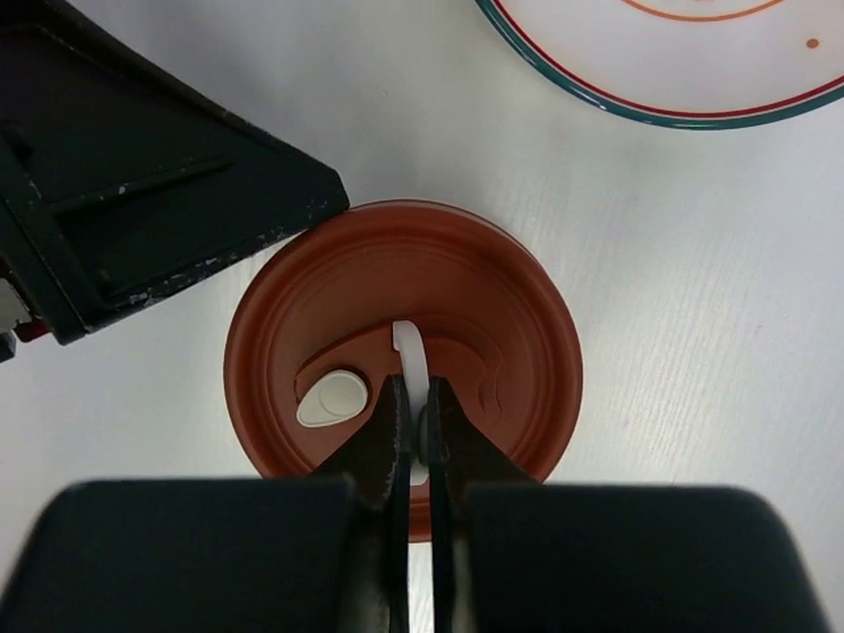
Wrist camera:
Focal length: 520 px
* **left or right the plate at (693,65):** Right.
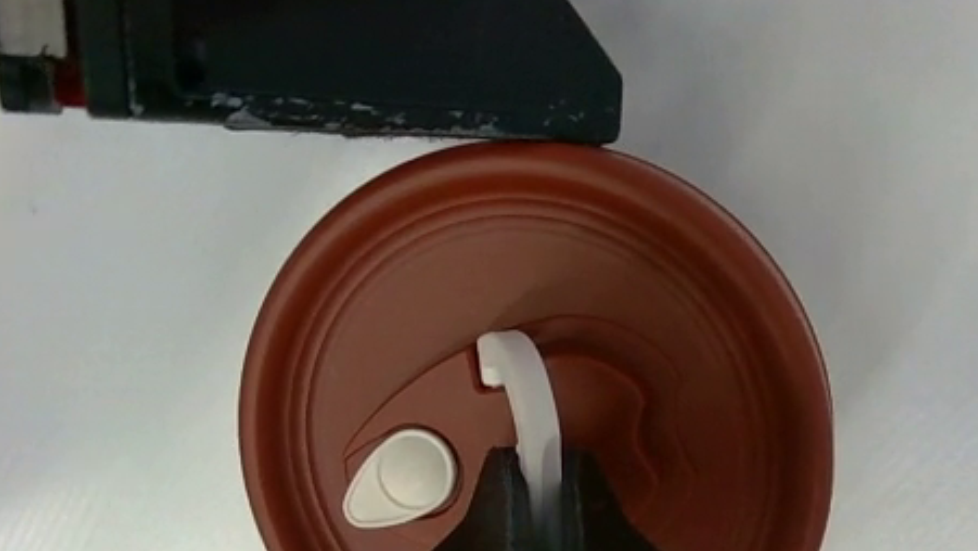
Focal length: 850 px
* **left or right the lid at (666,324):** Right.
